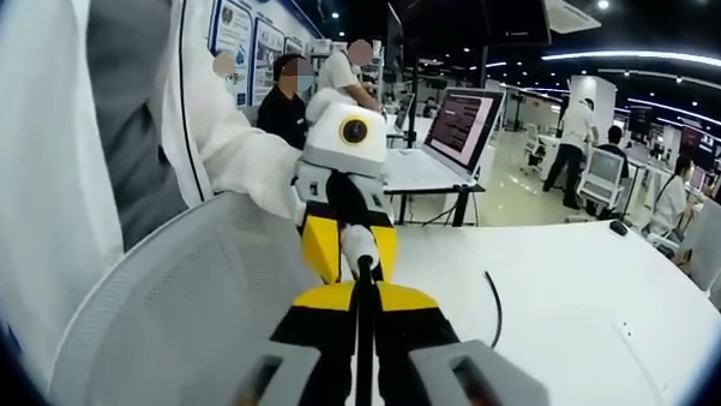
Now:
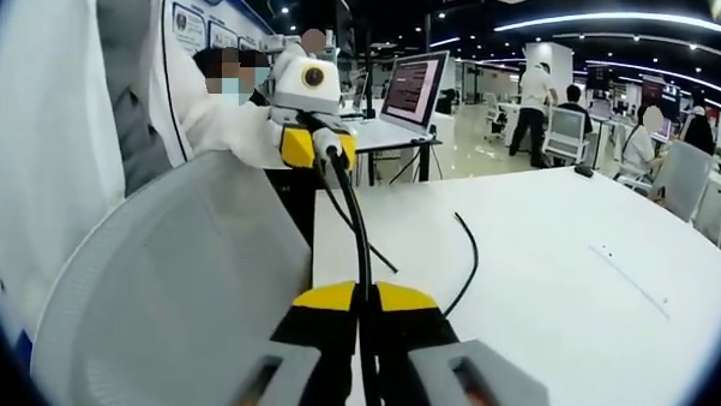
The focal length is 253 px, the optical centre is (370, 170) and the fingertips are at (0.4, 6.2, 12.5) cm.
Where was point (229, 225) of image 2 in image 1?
[245, 263]
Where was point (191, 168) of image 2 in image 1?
[204, 213]
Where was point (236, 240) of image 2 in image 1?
[251, 277]
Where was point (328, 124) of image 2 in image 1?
[365, 197]
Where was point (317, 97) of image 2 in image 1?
[356, 156]
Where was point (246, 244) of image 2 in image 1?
[261, 279]
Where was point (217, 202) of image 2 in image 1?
[235, 242]
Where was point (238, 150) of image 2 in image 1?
[257, 198]
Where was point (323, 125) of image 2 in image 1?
[358, 200]
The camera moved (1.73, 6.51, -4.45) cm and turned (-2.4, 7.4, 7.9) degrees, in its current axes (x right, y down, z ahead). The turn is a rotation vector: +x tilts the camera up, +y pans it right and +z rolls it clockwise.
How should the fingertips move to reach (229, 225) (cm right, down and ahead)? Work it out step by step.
Same point in image 1: (245, 263)
Lens distortion: too large to triangulate
Depth by eye: about 28.7 cm
Right of the camera: about -18.3 cm
Down from the camera: about 7.1 cm
Offset = (right, down, depth) - fingertips = (-18.3, 7.1, 28.7) - (0.4, 6.2, 12.5) = (-18.7, 0.9, 16.2) cm
Would the fingertips close on that exact spot? no
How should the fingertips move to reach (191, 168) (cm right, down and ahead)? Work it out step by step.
Same point in image 1: (204, 213)
Lens distortion: too large to triangulate
Depth by eye: about 25.0 cm
Right of the camera: about -21.6 cm
Down from the camera: about -0.2 cm
Offset = (right, down, depth) - fingertips = (-21.6, -0.2, 25.0) - (0.4, 6.2, 12.5) = (-22.0, -6.4, 12.5) cm
Would the fingertips close on that exact spot? no
